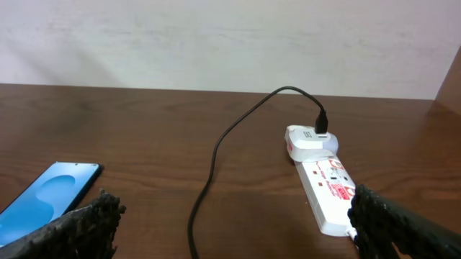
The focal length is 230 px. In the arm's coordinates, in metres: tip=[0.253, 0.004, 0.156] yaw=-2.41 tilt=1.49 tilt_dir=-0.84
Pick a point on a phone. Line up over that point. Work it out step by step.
Phone: at (52, 196)
Going straight down, the gripper lands: below the image
Offset right in the image ≈ -0.218 m
Offset up in the image ≈ 0.143 m
Image right, in the arm's axes = (cos(yaw), sin(yaw)) = (cos(-2.41), sin(-2.41)) = (-0.744, -0.668)
Image up, in the arm's axes = (-sin(yaw), cos(yaw)) = (0.668, -0.744)
Move = offset right · image right + offset up · image up = -0.218 · (-0.744, -0.668) + 0.143 · (0.668, -0.744) = (0.258, 0.039) m
Goal = tip + move = (0.253, 0.004) + (0.258, 0.039) = (0.511, 0.043) m
Distance to move = √(0.258² + 0.039²) = 0.261 m
Lined up already (within 0.02 m)? 0.261 ≥ 0.02, so no
